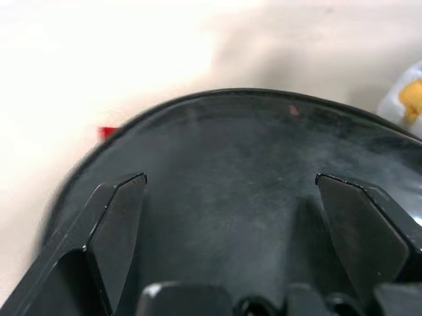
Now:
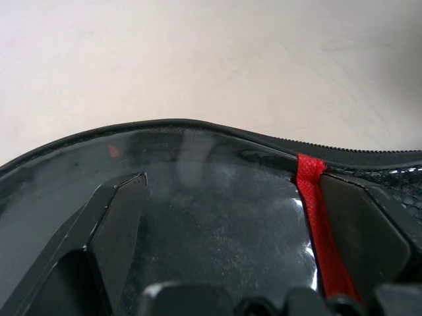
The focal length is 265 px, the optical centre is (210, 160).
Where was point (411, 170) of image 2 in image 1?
out of view
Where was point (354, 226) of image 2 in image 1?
on the gripper
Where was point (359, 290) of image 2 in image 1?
on the gripper
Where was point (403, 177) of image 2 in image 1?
out of view
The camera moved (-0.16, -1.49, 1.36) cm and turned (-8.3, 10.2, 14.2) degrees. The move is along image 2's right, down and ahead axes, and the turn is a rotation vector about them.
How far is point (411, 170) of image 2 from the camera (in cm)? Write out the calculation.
Same point in image 1: out of view, so can't triangulate
Depth ~ 9.8 cm
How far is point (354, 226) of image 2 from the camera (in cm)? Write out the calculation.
Same point in image 1: it moves with the camera, so can't triangulate
Depth ~ 8.1 cm
